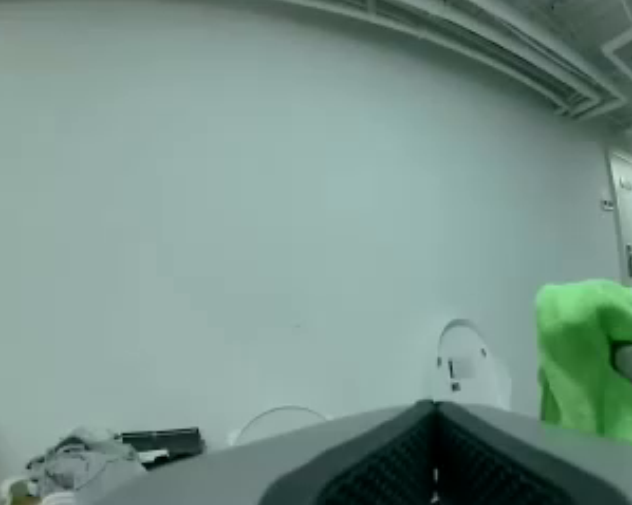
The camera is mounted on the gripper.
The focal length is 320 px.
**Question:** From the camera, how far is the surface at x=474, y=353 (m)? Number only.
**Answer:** 1.301

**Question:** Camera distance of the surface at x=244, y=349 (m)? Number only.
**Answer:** 1.197

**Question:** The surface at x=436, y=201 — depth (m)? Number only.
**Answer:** 1.464

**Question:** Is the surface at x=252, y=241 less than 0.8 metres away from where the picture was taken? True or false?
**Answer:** False.

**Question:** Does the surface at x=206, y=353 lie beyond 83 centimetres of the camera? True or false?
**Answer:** True.

